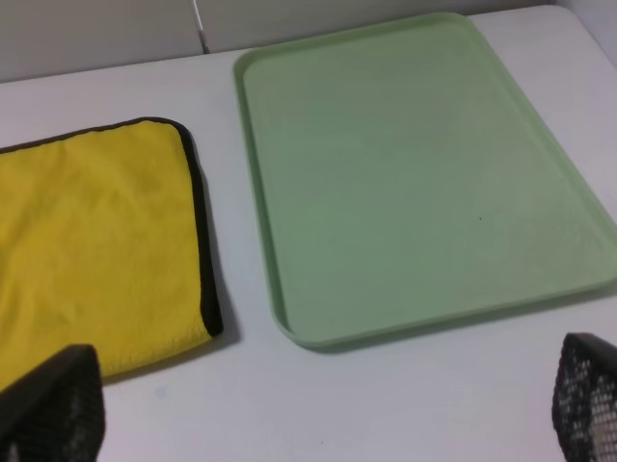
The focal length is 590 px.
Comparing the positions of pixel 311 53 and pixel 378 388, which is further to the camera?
pixel 311 53

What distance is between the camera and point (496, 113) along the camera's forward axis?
55.7 cm

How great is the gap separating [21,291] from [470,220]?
359 mm

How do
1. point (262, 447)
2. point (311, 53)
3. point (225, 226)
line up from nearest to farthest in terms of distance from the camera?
point (262, 447) → point (225, 226) → point (311, 53)

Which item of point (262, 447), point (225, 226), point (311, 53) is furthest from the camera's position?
point (311, 53)

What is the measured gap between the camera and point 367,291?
1.451 ft

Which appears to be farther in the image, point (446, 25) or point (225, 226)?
point (446, 25)

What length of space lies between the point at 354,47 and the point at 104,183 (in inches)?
11.84

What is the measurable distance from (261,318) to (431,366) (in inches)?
4.96

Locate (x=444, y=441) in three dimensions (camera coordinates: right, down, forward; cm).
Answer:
(8.3, 13.2, 36.9)

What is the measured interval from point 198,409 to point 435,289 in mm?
190

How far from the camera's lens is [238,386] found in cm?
40.1

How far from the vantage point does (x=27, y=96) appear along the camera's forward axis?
623mm

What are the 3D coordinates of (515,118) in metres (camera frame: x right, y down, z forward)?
(0.190, -0.104, 0.551)

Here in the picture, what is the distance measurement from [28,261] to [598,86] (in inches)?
21.26

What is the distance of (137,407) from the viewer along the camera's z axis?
396mm

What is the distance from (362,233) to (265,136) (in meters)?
0.151

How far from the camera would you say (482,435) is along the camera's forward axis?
371 millimetres

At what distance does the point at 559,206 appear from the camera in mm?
480

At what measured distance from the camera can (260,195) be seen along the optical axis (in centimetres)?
51.1

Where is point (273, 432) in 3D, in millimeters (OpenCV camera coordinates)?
(-24, 130, 380)

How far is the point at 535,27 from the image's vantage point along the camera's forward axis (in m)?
0.642

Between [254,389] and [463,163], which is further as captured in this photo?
[463,163]
